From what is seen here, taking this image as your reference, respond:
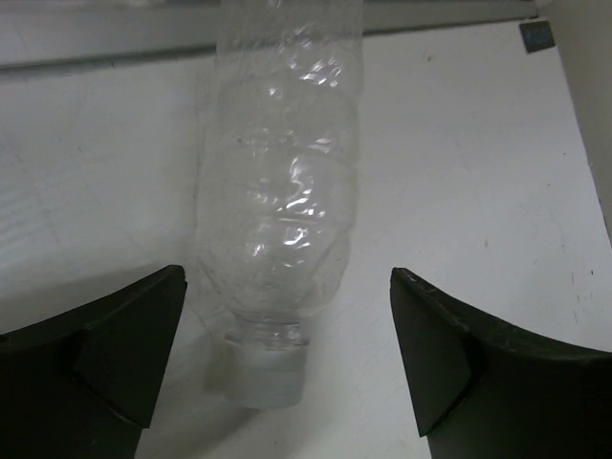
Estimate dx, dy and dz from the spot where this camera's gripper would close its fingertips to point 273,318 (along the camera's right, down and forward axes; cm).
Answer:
(-0.7, 2.3, 2.5)

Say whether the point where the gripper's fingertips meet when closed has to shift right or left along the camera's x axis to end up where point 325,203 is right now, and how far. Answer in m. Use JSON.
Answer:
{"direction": "right", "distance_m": 0.019}

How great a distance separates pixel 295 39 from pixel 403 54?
0.329 ft

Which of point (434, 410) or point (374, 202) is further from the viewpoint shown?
point (374, 202)

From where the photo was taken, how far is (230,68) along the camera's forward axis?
0.593ft

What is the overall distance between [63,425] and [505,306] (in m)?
0.334

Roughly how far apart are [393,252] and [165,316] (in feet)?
0.497

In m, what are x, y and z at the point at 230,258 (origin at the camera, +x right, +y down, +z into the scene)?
(-0.029, 0.011, 0.161)

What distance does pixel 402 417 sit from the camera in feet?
0.743

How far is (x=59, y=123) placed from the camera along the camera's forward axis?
0.135m

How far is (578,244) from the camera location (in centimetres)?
44.9

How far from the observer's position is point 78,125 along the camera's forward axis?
0.138 meters

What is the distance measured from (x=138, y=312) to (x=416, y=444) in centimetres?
20.3

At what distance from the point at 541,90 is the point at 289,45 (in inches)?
14.59

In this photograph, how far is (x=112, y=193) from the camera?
0.469ft

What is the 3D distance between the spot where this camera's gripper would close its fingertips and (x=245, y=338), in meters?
0.038

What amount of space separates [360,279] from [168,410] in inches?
4.72

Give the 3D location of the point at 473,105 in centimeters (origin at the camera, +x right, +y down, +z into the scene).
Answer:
(15.3, -11.2, 32.6)

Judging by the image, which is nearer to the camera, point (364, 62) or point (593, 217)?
point (364, 62)

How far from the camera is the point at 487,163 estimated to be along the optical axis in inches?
12.91

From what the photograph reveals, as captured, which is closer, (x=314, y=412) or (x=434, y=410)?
(x=434, y=410)

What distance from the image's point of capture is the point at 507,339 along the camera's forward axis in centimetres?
7.5

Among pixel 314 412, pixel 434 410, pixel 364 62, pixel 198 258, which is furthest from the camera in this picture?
pixel 364 62

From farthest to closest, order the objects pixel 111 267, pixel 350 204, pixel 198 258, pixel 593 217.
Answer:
1. pixel 593 217
2. pixel 350 204
3. pixel 198 258
4. pixel 111 267

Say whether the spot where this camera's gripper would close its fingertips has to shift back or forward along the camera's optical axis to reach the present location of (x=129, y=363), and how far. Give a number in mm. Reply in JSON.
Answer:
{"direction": "back", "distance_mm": 45}

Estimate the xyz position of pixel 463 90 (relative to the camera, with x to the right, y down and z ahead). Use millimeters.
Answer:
(140, -122, 317)

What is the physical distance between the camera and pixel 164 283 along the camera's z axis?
129 millimetres
